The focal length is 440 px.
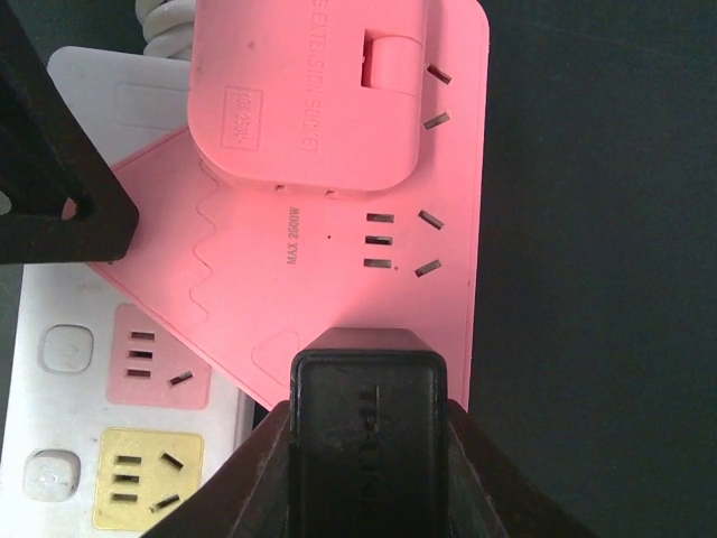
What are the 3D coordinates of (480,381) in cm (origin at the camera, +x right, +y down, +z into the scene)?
(5.3, 4.7, 18.5)

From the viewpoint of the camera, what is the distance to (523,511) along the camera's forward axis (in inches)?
2.20

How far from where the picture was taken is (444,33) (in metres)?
0.128

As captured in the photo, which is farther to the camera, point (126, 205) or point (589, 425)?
point (589, 425)

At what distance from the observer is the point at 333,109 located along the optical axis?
0.108 metres

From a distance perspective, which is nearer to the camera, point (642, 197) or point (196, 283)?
point (196, 283)

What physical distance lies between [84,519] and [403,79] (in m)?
0.169

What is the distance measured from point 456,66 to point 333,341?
3.49 inches

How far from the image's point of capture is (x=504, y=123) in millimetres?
189

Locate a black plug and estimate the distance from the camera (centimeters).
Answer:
[368, 426], 8.1 centimeters

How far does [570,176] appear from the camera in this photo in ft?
0.625

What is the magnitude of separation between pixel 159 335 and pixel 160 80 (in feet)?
0.283

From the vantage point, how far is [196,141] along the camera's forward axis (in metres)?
0.104

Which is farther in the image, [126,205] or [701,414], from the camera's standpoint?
[701,414]

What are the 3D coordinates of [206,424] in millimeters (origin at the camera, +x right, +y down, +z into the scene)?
(-50, 52, 147)

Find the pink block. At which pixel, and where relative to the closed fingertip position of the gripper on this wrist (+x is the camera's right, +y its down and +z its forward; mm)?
(336, 224), offset (-8, -46, 29)

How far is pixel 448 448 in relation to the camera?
0.272 ft

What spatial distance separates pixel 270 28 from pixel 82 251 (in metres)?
0.069

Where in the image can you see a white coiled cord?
[168,22]

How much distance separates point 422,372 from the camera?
0.272 feet
